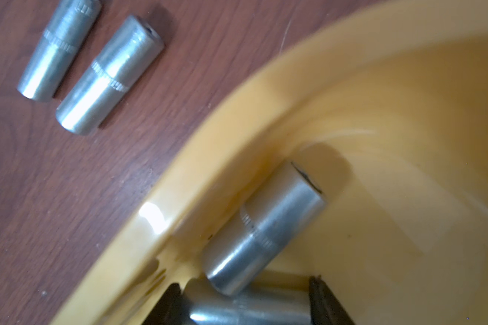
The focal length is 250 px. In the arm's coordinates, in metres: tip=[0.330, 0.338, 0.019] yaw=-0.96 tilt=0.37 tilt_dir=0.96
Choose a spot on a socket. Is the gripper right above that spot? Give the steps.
Socket: pixel (252, 315)
Spot straight below the gripper: (253, 299)
Offset right in the image ≈ 0.001 m
Offset up in the image ≈ -0.001 m
Image right, in the arm's axes = (cos(yaw), sin(yaw)) = (cos(-0.96), sin(-0.96)) = (0.574, -0.819)
Image up, in the arm's axes = (-sin(yaw), cos(yaw)) = (0.819, 0.574)
Move = offset right × image right + offset up × image up = 0.001 × (0.574, -0.819) + (-0.001) × (0.819, 0.574) = (0.000, -0.001) m
New position = tip + move = (0.330, 0.338) + (0.000, -0.001) = (0.330, 0.337) m
Length of the move = √(0.000² + (-0.001)²) = 0.001 m
Lined up (within 0.02 m)? 0.001 < 0.02, so yes
